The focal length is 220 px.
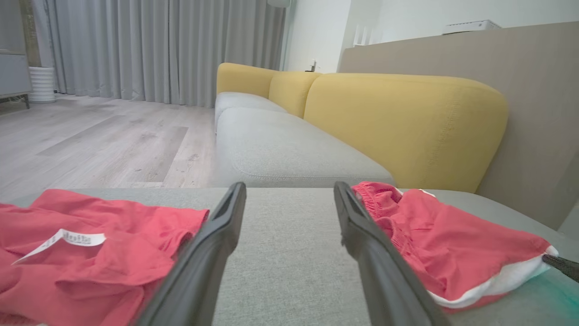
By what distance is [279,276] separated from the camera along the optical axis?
0.759 ft

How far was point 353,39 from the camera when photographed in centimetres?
176.7

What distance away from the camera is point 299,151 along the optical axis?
72.6 centimetres

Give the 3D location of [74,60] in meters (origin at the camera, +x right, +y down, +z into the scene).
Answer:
(-2.769, -1.441, 2.685)

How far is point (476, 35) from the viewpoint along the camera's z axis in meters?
0.846

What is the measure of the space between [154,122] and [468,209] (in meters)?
2.488

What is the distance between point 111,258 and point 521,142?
1.074 metres

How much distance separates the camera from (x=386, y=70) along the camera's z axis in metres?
1.319

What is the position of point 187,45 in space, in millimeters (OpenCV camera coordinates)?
(-1421, -1781, 3032)

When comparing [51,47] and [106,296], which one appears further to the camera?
[51,47]

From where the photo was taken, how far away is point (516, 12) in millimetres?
912

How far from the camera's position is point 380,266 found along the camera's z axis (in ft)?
0.218

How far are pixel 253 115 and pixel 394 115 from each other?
2.302 feet

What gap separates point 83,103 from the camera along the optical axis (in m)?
2.430

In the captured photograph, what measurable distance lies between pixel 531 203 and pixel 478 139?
271 mm

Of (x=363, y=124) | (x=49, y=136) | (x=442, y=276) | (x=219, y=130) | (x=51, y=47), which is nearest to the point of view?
(x=442, y=276)

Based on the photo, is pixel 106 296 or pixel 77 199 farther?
pixel 77 199

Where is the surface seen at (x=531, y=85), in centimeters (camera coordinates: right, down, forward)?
(79.4, -28.6, 68.0)

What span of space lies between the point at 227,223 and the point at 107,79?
3.942 meters

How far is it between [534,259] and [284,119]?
3.706ft

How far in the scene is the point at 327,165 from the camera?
2.259ft

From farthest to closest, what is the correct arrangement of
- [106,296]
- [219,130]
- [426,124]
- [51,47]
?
1. [51,47]
2. [219,130]
3. [426,124]
4. [106,296]

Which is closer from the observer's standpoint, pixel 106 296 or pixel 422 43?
pixel 106 296
